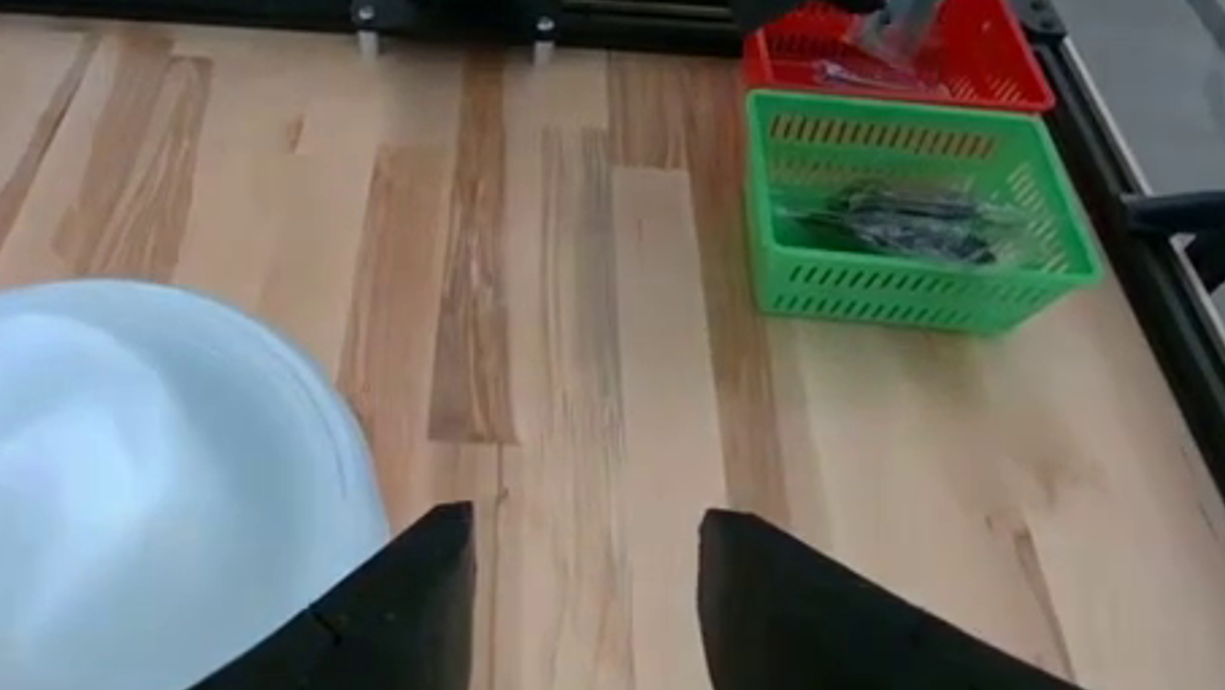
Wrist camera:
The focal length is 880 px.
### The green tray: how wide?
160 mm

